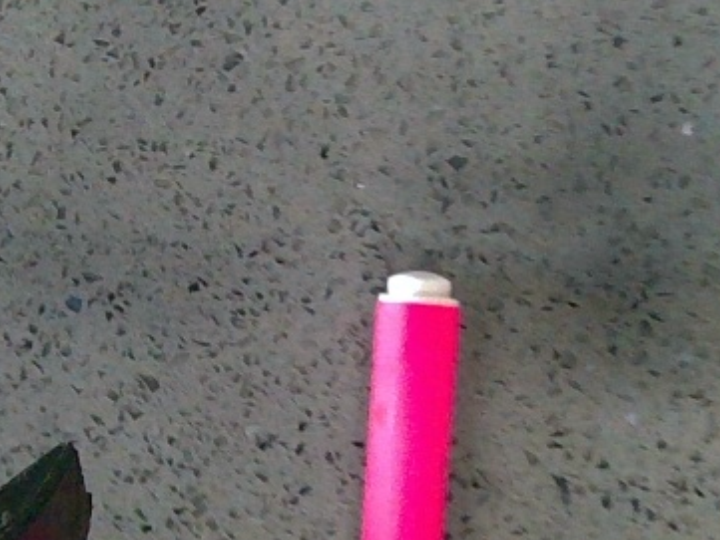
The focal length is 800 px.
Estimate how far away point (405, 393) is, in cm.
14.6
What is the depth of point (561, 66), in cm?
15.3
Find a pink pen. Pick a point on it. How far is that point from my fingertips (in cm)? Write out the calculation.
Where the fingertips would meet: pixel (394, 473), depth ≈ 10.0 cm
Pink pen: pixel (417, 313), depth ≈ 14.5 cm
Ahead = object depth - fingertip depth = 14.5 - 10.0 = 4.5 cm
Right of the fingertips ≈ 0.8 cm
Down from the fingertips ≈ -1.9 cm
Distance = sqrt(ahead^2 + right^2 + down^2) = sqrt(4.5^2 + 0.8^2 + (-1.9)^2) = 4.9 cm
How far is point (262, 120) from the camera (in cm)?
16.3
